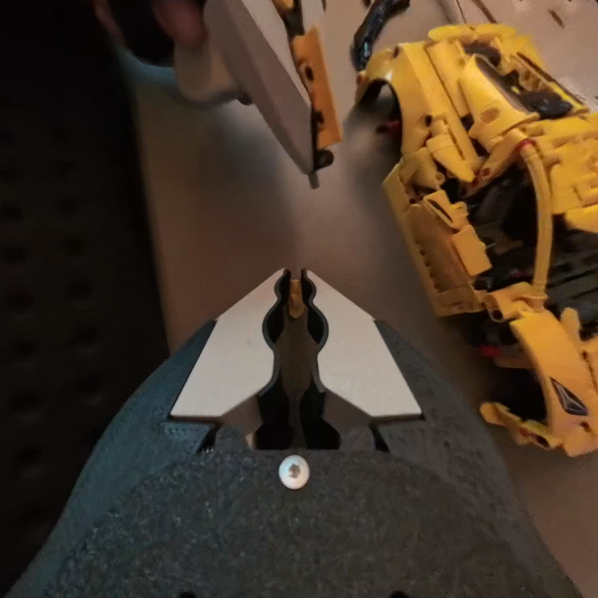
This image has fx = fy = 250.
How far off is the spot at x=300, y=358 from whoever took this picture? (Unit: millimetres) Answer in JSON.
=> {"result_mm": 146}
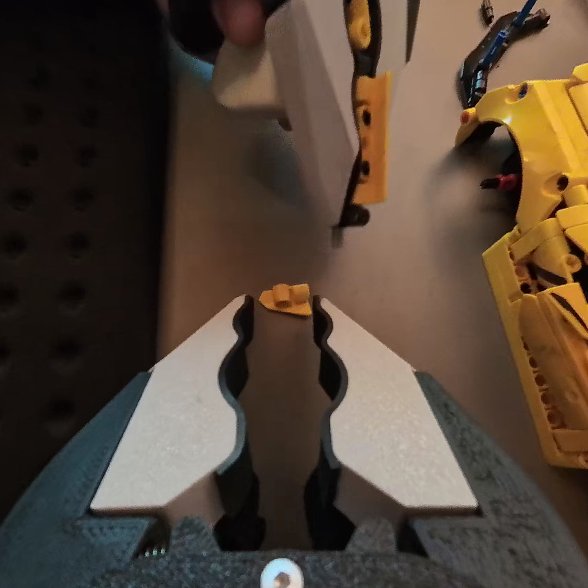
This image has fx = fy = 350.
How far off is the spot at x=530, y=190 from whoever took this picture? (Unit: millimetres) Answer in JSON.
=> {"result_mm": 156}
